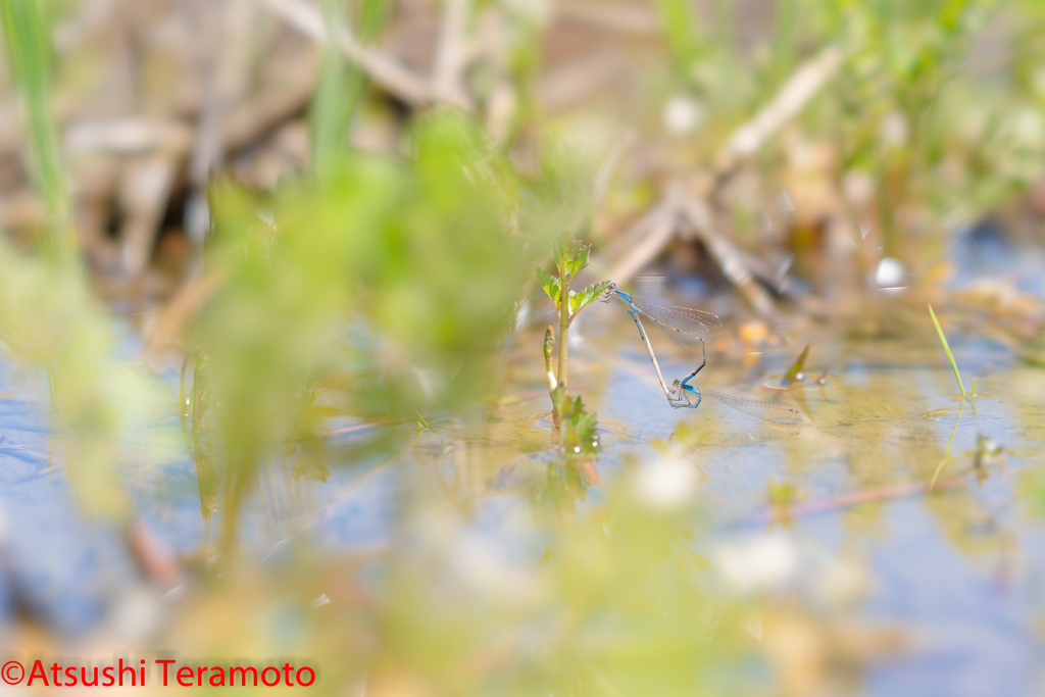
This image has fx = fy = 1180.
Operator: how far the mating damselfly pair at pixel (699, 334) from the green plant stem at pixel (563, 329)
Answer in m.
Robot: 0.057 m
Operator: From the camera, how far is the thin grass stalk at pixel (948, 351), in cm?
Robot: 27.6 cm
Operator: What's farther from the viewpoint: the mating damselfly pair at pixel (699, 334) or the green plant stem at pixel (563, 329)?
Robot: the mating damselfly pair
